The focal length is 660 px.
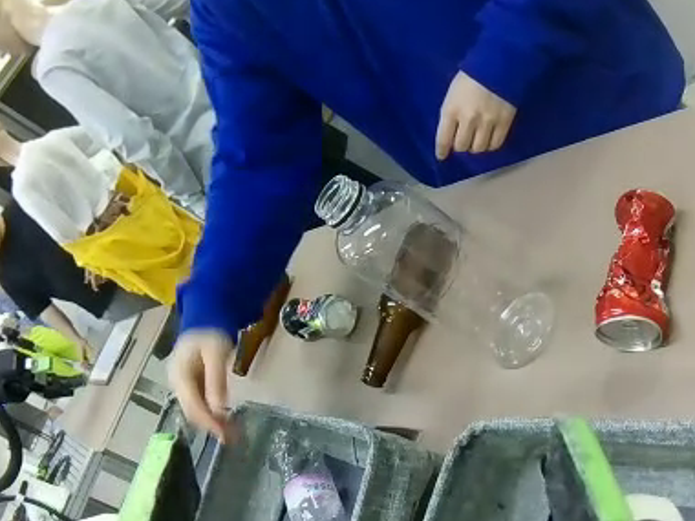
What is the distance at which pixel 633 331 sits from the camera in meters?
0.45

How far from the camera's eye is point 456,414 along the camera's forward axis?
60.7cm

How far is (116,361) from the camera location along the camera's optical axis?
258.1 centimetres

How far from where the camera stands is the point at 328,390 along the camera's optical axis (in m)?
0.83

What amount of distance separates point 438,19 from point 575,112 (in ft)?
0.63

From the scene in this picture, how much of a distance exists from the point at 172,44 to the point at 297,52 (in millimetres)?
833

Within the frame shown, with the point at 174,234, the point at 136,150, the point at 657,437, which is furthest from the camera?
the point at 174,234

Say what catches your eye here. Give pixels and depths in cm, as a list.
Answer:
- crushed red can (630, 271): 46.3 cm
- crushed dark blue can (319, 318): 85.9 cm

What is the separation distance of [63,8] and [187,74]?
12.98 inches

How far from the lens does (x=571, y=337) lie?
1.765ft

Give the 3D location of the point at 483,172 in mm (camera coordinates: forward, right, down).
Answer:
(803, 168, -109)

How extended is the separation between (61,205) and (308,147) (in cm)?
208.6

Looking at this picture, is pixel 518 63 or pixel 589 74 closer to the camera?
pixel 518 63

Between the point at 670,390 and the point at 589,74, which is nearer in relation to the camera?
the point at 670,390

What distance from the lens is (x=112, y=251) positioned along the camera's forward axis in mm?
2642

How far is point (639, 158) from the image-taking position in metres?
0.58

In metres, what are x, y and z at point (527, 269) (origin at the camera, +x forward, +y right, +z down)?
(0.636, 0.177, 0.009)

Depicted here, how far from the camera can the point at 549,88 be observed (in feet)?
2.27
